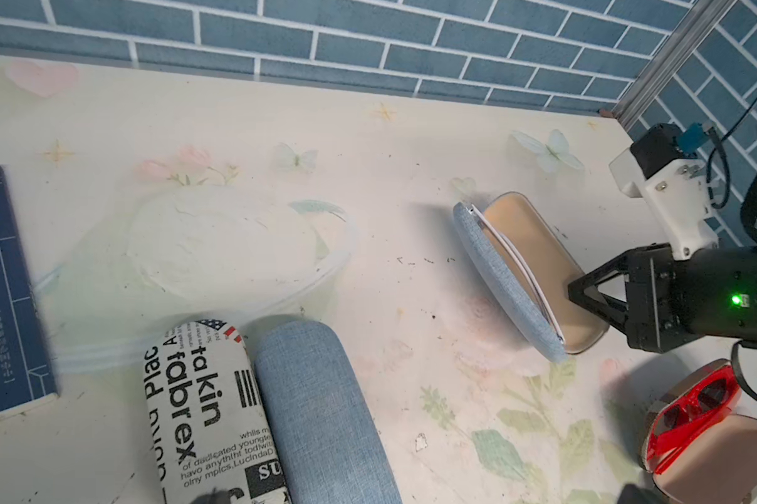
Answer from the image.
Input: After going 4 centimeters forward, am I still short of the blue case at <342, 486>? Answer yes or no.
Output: yes
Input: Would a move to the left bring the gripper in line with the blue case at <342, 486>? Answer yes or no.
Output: yes
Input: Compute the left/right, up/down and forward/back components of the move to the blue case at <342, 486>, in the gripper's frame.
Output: left 4.8 centimeters, down 13.8 centimeters, forward 10.2 centimeters
